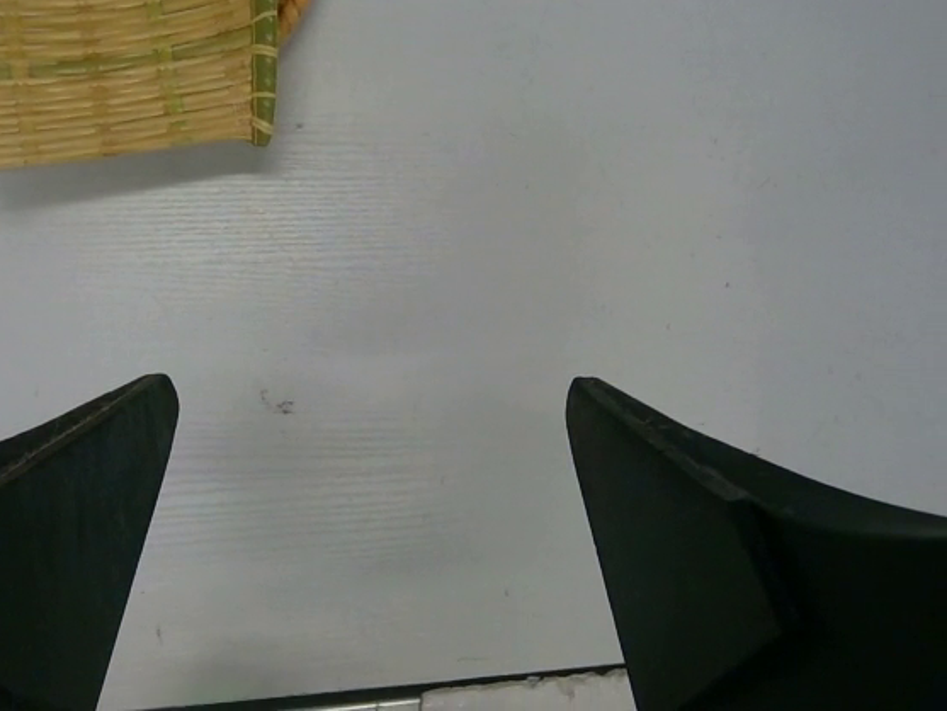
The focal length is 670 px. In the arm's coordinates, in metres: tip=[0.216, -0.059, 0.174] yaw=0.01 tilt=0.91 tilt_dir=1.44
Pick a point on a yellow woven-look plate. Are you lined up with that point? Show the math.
Yellow woven-look plate: at (38, 29)
Where the gripper would land if lowered vertically: (322, 356)
Offset right in the image ≈ -0.111 m
Offset up in the image ≈ 0.126 m
Image right, in the arm's axes = (cos(yaw), sin(yaw)) = (cos(0.01), sin(0.01)) = (1.000, 0.010)
Image up, in the arm's axes = (-sin(yaw), cos(yaw)) = (-0.010, 1.000)
Move = offset right · image right + offset up · image up = -0.111 · (1.000, 0.010) + 0.126 · (-0.010, 1.000) = (-0.112, 0.125) m
Goal = tip + move = (0.216, -0.059) + (-0.112, 0.125) = (0.104, 0.066) m
Distance to move = √((-0.112)² + 0.125²) = 0.168 m
Lined up (within 0.02 m)? 0.168 ≥ 0.02, so no
